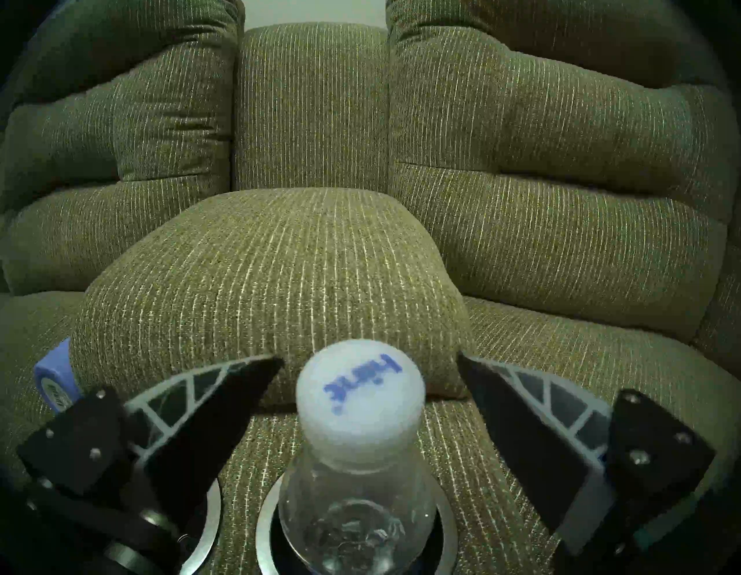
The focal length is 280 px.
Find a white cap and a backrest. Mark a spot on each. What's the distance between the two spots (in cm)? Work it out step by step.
White cap: pixel (359, 390), depth ≈ 6.9 cm
Backrest: pixel (117, 94), depth ≈ 35.3 cm
Gap in the image plane ≈ 52.3 cm
Depth gap = 35.3 - 6.9 = 28.4 cm
Total distance = √(gap in the image plane² + depth gap²) = √(52.3² + 28.4²) = 59.5 cm
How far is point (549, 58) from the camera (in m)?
0.374
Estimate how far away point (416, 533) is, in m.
0.089
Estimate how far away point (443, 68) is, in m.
0.379
